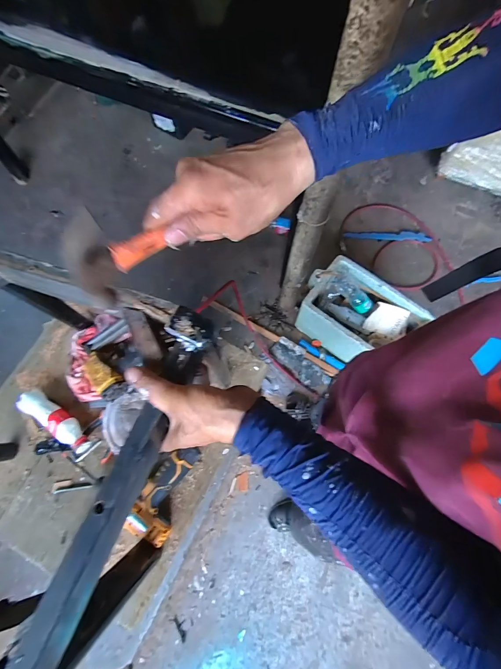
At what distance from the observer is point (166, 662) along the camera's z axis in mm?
1072

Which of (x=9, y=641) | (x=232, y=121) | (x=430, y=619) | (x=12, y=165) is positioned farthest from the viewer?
(x=12, y=165)

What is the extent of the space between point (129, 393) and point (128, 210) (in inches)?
46.95

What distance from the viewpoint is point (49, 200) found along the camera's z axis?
1485 millimetres

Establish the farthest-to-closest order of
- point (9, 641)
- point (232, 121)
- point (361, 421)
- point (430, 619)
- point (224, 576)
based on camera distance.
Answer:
point (224, 576) → point (232, 121) → point (361, 421) → point (9, 641) → point (430, 619)

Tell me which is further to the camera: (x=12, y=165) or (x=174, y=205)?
(x=12, y=165)

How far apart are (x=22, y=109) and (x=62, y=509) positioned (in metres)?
1.982

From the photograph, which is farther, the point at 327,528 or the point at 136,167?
the point at 136,167

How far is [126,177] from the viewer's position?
4.853 ft

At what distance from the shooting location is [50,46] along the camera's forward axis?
768mm

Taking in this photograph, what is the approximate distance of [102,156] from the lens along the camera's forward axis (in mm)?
1565

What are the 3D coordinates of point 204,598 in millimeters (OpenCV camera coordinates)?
(-167, 956, 1109)

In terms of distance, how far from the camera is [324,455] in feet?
0.916

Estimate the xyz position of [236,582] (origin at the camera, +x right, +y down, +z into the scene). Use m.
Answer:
(-0.053, 0.912, 1.123)

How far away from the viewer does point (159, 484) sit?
631 millimetres

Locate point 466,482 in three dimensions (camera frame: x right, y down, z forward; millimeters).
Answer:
(142, 97, 201)

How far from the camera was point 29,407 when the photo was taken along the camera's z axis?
0.681m

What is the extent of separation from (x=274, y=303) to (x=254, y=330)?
0.155 meters

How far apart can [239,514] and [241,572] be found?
19.2 cm

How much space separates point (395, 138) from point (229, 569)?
54.02 inches

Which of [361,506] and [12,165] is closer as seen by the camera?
[361,506]

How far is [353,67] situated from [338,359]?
98.2 centimetres

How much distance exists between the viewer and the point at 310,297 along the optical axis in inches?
41.85
